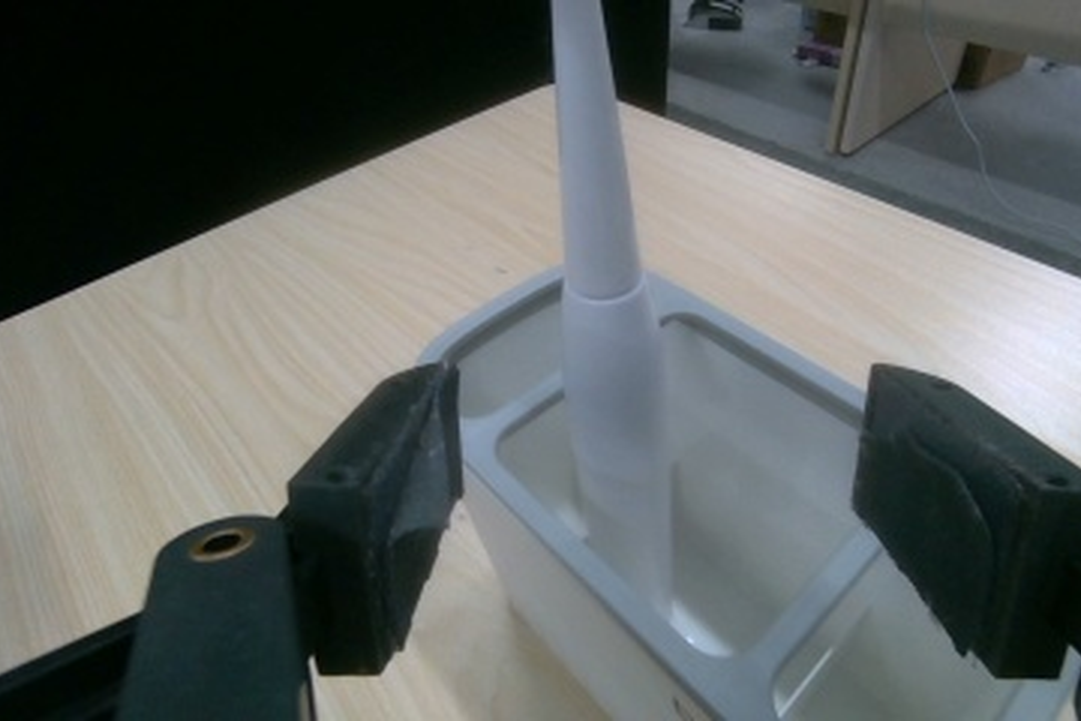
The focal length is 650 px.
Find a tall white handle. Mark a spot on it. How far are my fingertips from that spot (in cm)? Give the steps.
Where the fingertips would meet: at (650, 410), depth ≈ 11.2 cm
Tall white handle: at (611, 301), depth ≈ 12.6 cm
Forward = object depth - fingertip depth = 12.6 - 11.2 = 1.4 cm
Right of the fingertips ≈ -0.6 cm
Down from the fingertips ≈ -2.0 cm
Total distance = sqrt(forward^2 + right^2 + down^2) = sqrt(1.4^2 + (-0.6)^2 + (-2.0)^2) = 2.5 cm
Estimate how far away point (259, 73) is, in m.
0.47
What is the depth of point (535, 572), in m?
0.16
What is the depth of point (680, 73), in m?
2.28
